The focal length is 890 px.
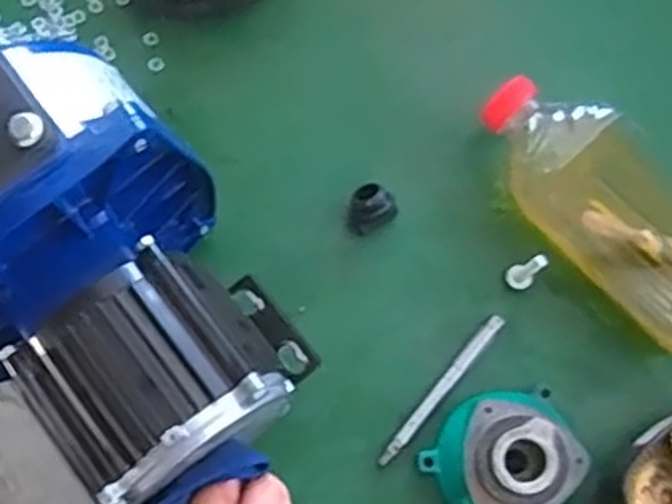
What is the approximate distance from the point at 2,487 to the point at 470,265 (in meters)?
0.37

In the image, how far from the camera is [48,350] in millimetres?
472

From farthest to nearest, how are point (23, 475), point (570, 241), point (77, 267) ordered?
point (570, 241) → point (23, 475) → point (77, 267)

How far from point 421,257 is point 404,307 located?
39mm

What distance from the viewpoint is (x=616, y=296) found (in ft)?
2.17

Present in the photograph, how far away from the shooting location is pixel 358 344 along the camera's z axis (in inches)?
25.44

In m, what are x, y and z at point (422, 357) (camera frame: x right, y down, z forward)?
(0.062, 0.075, 0.643)

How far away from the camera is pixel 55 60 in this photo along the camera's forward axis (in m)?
0.50

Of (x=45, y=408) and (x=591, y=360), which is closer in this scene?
(x=45, y=408)

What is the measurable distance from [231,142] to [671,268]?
331 millimetres

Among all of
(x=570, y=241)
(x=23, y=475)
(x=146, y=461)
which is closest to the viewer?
(x=146, y=461)

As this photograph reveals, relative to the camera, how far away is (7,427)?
0.61 meters

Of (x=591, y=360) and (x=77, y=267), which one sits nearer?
(x=77, y=267)

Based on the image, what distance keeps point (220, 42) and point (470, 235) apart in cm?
24.2

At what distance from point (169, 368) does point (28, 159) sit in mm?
128

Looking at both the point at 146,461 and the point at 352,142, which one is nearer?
the point at 146,461

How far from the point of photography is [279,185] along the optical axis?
67.5 centimetres

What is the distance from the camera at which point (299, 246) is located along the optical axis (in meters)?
0.66

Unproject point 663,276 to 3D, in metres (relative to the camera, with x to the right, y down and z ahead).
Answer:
(0.231, 0.018, 0.654)

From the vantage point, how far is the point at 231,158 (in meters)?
0.68

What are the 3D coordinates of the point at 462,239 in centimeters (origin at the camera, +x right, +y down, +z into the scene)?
(9.3, -0.8, 67.0)

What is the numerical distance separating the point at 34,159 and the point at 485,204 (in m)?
0.35

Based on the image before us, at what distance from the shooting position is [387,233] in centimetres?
66.9
